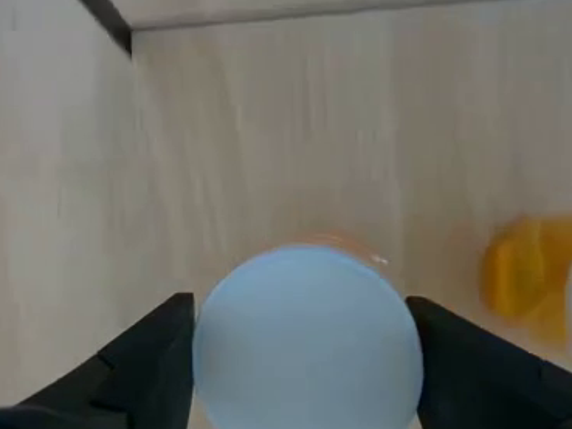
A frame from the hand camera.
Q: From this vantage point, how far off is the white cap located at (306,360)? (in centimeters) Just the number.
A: 9.2
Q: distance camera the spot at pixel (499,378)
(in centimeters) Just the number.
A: 7.2
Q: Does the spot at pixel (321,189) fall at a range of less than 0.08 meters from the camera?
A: nope
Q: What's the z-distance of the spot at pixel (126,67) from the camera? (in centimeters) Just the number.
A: 21.8
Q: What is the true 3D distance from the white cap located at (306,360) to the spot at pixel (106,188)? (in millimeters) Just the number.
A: 154
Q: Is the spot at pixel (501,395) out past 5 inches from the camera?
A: nope
